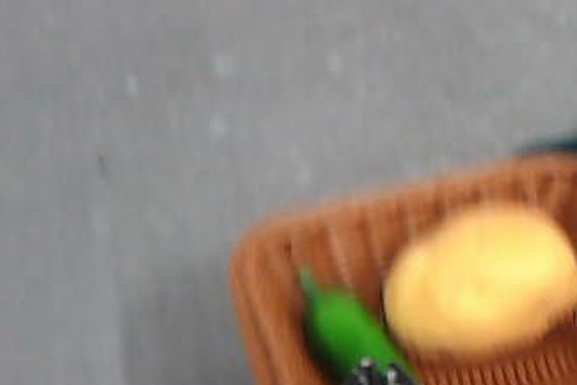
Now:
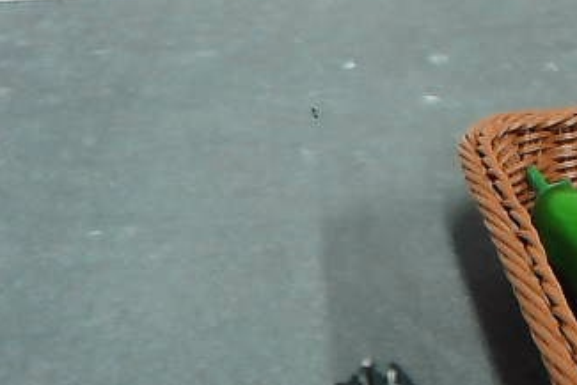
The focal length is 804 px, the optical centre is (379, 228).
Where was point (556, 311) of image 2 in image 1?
out of view
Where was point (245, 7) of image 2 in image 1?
[14, 6]
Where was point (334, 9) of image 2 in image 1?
out of view
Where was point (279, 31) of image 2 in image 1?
[55, 39]
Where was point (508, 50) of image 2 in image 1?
[292, 44]
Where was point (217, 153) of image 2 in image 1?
[5, 233]
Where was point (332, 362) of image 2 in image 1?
out of view
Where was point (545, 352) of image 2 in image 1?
out of view
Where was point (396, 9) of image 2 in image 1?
out of view
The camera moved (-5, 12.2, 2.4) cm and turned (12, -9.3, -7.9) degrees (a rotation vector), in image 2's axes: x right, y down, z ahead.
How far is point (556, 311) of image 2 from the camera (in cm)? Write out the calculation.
In image 1: out of view, so can't triangulate
Depth by eye ≈ 24.0 cm
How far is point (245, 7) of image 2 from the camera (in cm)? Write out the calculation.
In image 1: (14, 6)
Lens distortion: small
With the camera's turn undone = (14, 6) rotated by (-12, 9.3, 7.9) degrees = (192, 152)
Parallax in y = 152 - 7 = 145 px
Pixels from centre = 152 - 228 = -76 px
Depth = (focal length × move down - pixels from centre × move ahead) / parallax = (804 × 12.2 - (-76) × 2.4) / 145 = (9808.8 - (-182.4)) / 145 = 9991.2 / 145 = 68.9 cm
